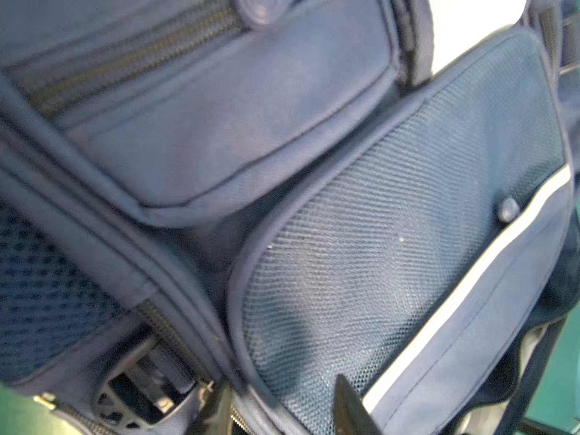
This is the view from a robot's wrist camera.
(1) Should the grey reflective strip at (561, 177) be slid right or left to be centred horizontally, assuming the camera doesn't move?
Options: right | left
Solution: left
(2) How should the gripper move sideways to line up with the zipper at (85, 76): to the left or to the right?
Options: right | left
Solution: left
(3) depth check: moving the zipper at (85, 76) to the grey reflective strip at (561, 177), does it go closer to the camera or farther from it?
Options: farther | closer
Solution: farther
